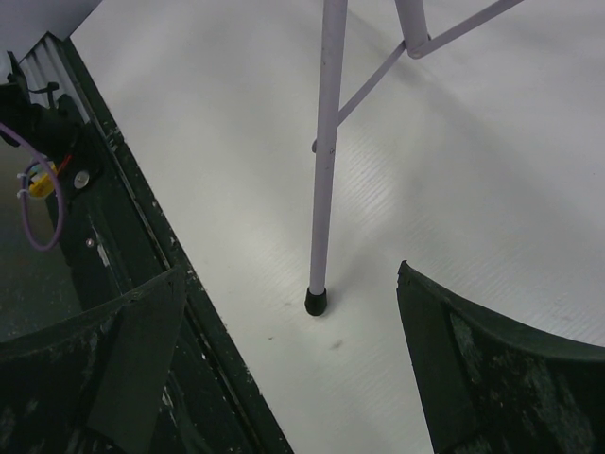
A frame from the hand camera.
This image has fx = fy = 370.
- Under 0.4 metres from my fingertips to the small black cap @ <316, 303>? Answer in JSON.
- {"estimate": true}
